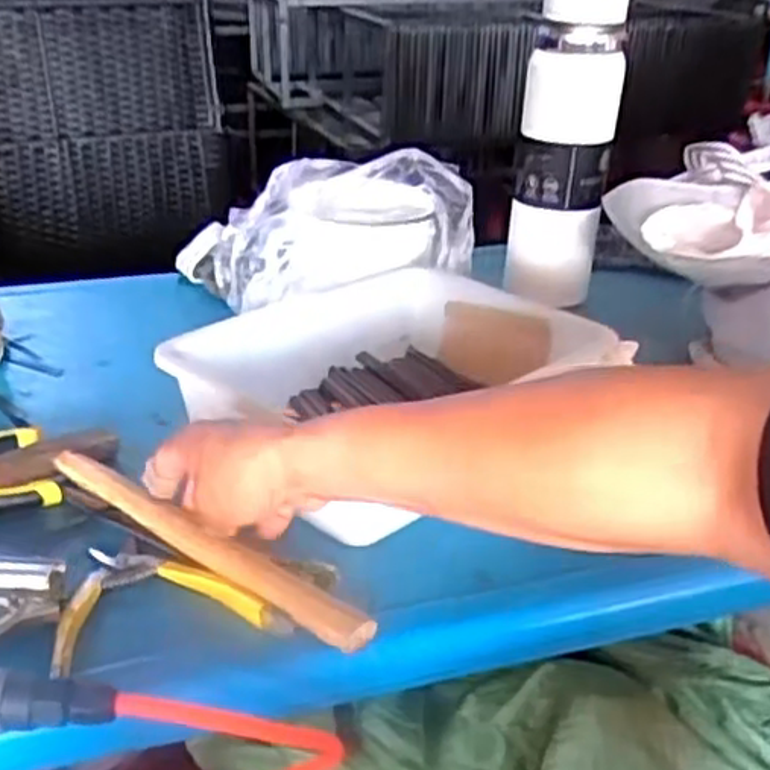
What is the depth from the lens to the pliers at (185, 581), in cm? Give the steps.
Opposite edges: (51, 675), (290, 628)
Physical size across the line of sight ~ 13.2 cm
Apparent size = sqrt((290 - 51)**2 + (675 - 628)**2) = 244 px
Focal length ~ 940 px
Distance = focal length * physical size / apparent size = 940 * 13.2 / 244 = 50.9 cm
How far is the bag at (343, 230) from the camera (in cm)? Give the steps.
Opposite edges: (179, 252), (472, 200)
Physical size across the line of sight ~ 27.9 cm
Apparent size = sqrt((472 - 179)**2 + (252 - 200)**2) = 298 px
Distance = focal length * physical size / apparent size = 940 * 27.9 / 298 = 88.0 cm
